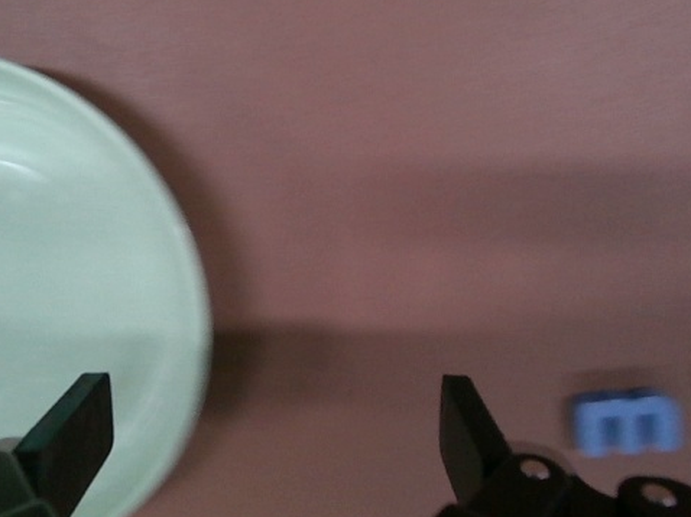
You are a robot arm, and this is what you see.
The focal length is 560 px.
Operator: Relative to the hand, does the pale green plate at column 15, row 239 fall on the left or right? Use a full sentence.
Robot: Aligning the TCP with the pale green plate at column 15, row 239 requires a shift to the left.
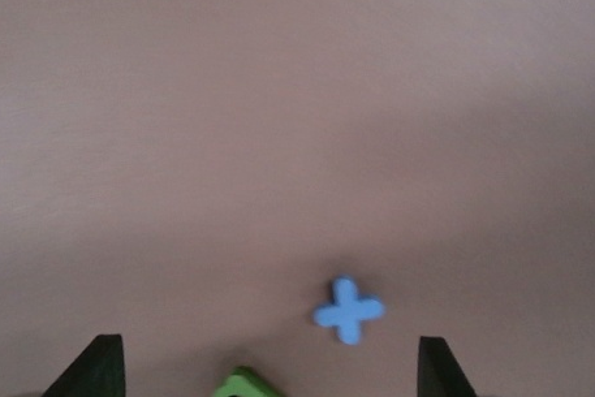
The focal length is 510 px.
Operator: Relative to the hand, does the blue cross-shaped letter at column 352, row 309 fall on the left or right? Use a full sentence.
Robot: Aligning the TCP with the blue cross-shaped letter at column 352, row 309 requires a shift to the right.
